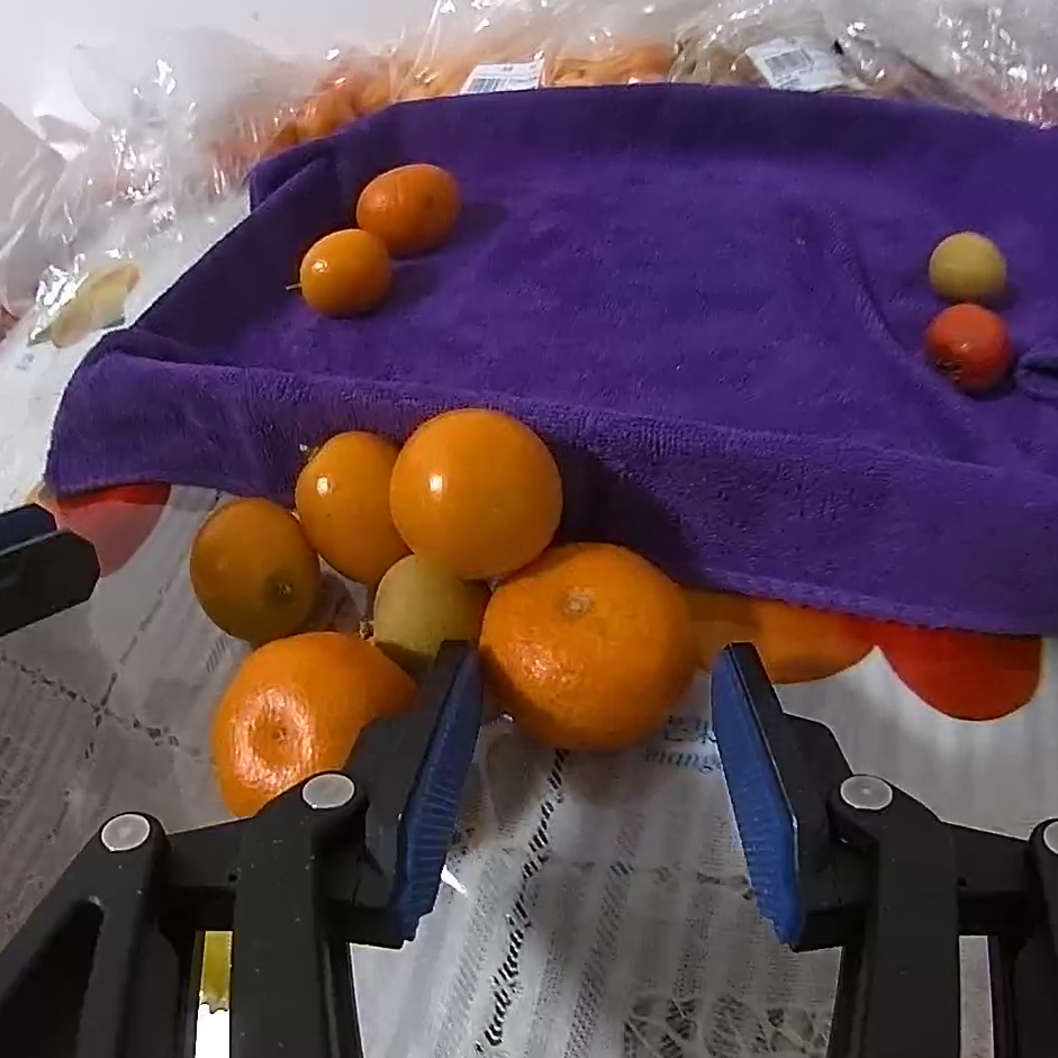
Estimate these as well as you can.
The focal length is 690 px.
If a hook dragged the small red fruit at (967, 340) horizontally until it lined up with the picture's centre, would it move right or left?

Left

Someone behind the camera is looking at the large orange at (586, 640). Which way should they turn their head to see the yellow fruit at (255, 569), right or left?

Left

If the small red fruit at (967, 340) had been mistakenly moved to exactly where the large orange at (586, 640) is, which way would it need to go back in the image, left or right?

Right

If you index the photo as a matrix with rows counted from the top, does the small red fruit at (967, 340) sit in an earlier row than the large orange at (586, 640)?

Yes

